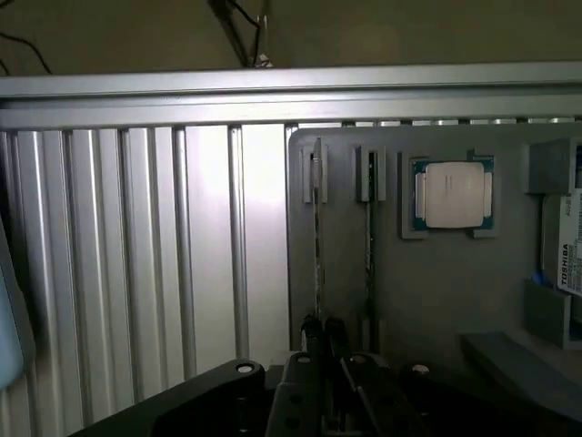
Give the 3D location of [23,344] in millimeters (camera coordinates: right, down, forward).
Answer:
(-174, 79, 230)

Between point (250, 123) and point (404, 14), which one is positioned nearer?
point (250, 123)

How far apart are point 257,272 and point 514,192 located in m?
0.184

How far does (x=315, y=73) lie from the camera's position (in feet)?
0.800

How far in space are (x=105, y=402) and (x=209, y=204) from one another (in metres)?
0.169

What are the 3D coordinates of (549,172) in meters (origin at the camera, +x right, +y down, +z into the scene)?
(0.161, -0.031, 0.220)

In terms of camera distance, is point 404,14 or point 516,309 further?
point 404,14

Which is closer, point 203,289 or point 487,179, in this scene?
point 487,179

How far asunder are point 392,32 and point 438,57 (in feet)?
0.513

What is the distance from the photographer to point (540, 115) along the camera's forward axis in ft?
0.797

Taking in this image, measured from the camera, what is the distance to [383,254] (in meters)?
0.245

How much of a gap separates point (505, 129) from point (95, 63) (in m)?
1.147

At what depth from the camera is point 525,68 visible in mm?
241

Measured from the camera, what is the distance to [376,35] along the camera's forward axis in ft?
3.423

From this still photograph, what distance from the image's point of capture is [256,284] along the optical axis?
255 millimetres

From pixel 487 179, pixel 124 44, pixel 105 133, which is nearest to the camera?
pixel 487 179

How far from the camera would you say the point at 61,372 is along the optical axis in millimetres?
263

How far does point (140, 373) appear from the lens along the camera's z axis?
26.3 centimetres

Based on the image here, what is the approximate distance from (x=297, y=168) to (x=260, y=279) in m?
0.082

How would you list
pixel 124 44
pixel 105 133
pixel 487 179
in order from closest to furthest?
1. pixel 487 179
2. pixel 105 133
3. pixel 124 44

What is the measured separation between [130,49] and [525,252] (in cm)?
113.9

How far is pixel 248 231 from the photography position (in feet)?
0.830

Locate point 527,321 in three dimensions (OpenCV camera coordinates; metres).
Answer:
(0.163, 0.068, 0.243)
